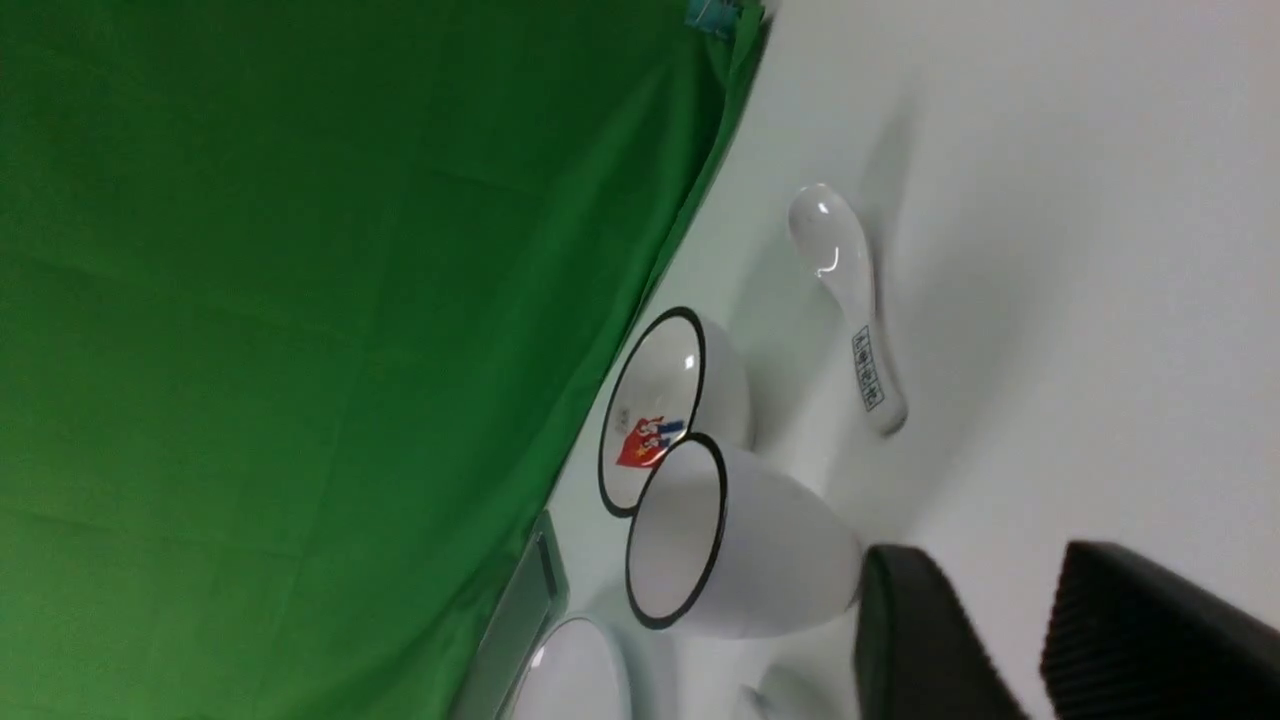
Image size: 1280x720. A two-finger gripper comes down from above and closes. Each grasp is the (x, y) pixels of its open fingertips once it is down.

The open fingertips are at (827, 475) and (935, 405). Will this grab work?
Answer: No

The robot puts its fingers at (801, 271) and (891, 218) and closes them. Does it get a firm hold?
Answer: Yes

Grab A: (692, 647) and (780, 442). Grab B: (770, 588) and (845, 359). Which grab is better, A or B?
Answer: A

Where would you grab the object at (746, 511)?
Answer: [[706, 660], [764, 436]]

